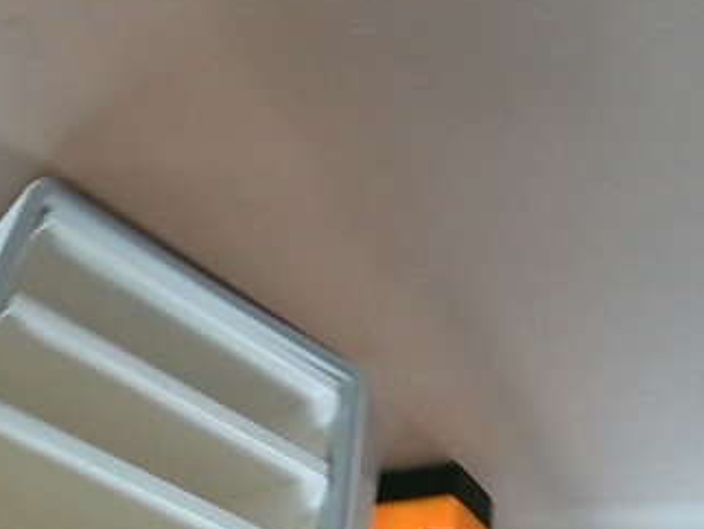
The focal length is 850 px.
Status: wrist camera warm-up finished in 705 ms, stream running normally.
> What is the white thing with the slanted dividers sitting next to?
It is next to a small object with a black top.
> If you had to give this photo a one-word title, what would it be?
Dividers
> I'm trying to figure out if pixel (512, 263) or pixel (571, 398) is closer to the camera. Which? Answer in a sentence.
Of pixel (512, 263) and pixel (571, 398), the shallower in depth is pixel (512, 263).
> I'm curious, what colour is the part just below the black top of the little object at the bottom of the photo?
Bright orange
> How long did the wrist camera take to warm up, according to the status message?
705 ms
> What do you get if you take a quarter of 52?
13
